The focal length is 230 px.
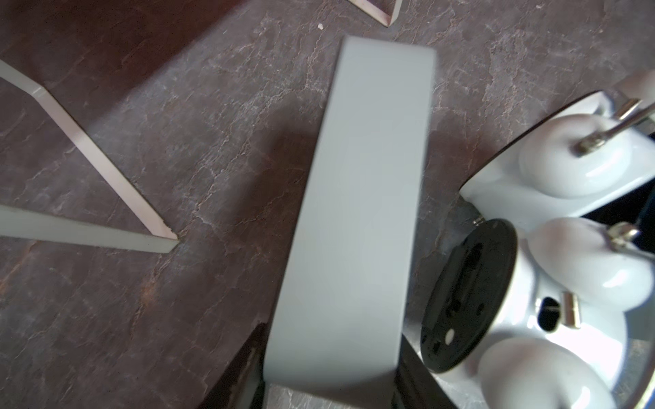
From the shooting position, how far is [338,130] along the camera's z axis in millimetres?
91

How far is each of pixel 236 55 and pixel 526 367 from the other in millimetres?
287

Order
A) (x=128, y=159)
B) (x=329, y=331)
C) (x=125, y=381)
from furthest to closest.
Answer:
(x=128, y=159), (x=125, y=381), (x=329, y=331)

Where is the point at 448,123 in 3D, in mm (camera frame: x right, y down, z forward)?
(112, -68, 209)

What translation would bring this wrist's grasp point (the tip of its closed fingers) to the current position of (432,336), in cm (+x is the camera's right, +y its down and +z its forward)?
(6.1, 2.1, 3.5)

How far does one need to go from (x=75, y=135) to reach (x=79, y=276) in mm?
118

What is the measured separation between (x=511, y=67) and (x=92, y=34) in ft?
1.382

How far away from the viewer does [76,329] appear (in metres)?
0.165

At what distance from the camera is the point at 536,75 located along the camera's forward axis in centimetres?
22.3

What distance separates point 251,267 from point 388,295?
0.423 ft

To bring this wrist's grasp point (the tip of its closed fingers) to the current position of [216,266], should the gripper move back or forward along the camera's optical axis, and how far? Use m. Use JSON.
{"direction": "forward", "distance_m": 0.082}

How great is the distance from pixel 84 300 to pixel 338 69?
0.765 feet

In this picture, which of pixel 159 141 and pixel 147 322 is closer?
pixel 147 322

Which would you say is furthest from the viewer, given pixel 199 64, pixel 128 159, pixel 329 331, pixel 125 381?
pixel 199 64

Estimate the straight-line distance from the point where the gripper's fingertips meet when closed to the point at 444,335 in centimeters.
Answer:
6.7

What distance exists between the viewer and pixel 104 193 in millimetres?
191

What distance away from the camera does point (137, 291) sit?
6.79 inches

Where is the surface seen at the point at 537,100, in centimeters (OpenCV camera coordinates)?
(20.0, -9.1, 21.6)

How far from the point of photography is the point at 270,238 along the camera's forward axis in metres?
0.183

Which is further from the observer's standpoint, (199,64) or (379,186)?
(199,64)

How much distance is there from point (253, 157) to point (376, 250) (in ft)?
0.506

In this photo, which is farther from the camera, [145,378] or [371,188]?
[145,378]

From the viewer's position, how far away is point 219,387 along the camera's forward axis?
63mm

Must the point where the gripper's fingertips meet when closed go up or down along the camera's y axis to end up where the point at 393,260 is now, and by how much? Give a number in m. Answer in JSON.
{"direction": "up", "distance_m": 0.032}

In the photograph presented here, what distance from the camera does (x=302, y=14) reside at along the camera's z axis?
9.47 inches

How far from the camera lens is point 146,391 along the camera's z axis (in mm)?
156

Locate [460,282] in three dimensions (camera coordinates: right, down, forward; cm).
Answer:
(7.7, 4.3, 13.1)
